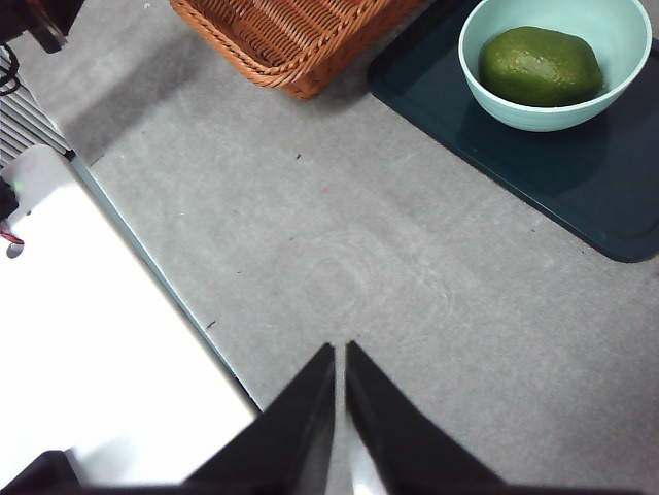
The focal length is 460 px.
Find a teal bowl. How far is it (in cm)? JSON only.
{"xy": [614, 26], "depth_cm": 32.2}
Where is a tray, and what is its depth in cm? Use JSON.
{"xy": [589, 174], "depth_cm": 33.1}
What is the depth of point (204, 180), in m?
0.42
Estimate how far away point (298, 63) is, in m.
0.35
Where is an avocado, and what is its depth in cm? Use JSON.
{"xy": [531, 66], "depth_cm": 31.9}
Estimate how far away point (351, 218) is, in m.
0.37
